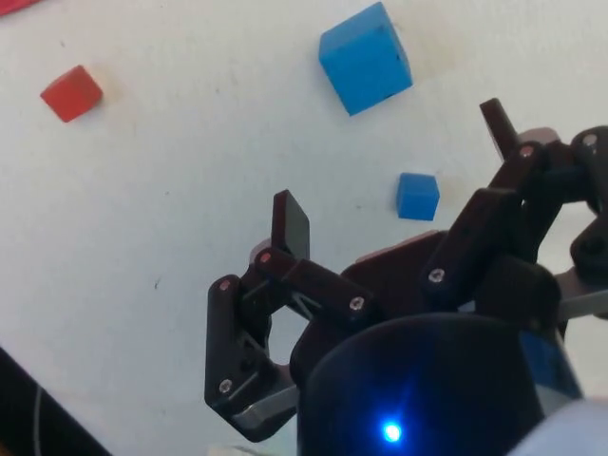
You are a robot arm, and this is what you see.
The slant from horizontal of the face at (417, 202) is 1°.
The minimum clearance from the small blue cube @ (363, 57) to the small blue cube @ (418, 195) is 9.0 centimeters.
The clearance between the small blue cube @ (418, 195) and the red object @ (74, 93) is 25.0 centimeters.
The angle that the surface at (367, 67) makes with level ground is 1°.
